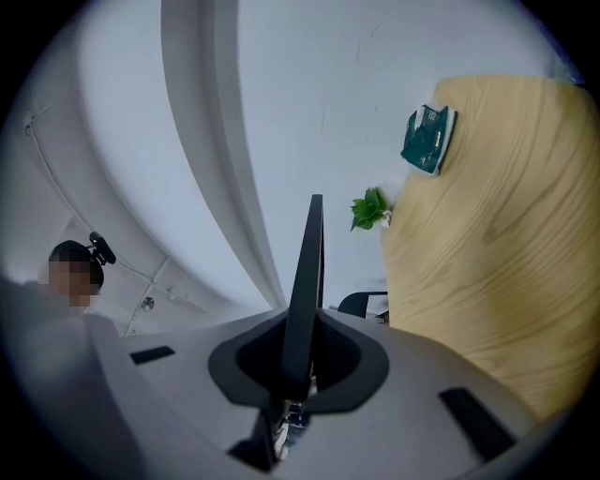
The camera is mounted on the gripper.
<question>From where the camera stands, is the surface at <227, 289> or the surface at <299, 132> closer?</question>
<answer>The surface at <299, 132></answer>
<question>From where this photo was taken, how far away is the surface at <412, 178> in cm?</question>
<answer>About 37.2 cm</answer>
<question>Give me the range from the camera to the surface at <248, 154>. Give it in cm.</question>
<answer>About 50.7 cm</answer>
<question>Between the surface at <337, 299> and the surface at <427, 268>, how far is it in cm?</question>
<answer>About 134.6 cm</answer>
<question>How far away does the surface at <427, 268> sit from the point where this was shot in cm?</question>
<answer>About 26.8 cm</answer>
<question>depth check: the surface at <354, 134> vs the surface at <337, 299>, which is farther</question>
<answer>The surface at <337, 299></answer>
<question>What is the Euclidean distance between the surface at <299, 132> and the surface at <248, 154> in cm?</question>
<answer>About 23.1 cm</answer>
